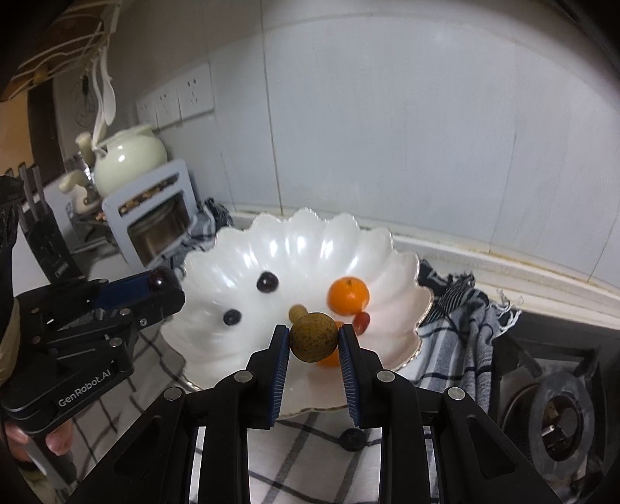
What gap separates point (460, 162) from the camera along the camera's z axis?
23.7 cm

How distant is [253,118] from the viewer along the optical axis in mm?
303

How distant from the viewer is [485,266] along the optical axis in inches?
11.36

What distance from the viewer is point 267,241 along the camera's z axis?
33.8 cm

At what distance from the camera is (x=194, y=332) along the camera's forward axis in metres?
0.227

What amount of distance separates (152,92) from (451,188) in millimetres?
579

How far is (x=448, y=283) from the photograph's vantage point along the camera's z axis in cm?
27.8

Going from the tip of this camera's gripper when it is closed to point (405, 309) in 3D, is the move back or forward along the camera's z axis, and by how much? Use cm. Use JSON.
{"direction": "forward", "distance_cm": 10.2}

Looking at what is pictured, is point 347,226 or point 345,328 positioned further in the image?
point 347,226

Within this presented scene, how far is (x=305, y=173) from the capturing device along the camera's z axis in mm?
336

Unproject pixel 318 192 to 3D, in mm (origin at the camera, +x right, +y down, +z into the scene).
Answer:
(7, -111, 349)

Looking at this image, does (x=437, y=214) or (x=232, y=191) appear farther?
(x=232, y=191)

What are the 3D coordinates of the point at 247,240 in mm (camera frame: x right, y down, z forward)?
(-94, -36, 329)

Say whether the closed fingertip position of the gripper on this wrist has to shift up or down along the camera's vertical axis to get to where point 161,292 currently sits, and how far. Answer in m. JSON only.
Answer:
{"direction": "up", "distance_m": 0.020}

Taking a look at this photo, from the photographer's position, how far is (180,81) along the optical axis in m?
0.282

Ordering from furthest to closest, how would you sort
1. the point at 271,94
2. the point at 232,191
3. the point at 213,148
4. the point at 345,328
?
the point at 232,191
the point at 213,148
the point at 271,94
the point at 345,328

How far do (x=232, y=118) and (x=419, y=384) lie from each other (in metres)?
0.435

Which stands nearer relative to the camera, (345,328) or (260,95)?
(345,328)

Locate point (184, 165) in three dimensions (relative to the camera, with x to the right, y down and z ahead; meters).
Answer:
(-0.239, -0.186, 0.366)

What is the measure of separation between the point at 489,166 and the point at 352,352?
29.0 cm

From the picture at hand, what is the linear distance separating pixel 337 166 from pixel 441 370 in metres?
0.284

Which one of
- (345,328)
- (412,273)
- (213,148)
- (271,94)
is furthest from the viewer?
(213,148)

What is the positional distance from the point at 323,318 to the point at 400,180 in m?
0.246

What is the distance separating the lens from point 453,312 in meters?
0.243

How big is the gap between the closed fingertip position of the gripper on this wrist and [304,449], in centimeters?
12.7

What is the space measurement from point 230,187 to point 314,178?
168 millimetres

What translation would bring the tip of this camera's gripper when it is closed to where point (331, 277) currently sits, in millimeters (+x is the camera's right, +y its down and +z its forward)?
(23, -23, 192)
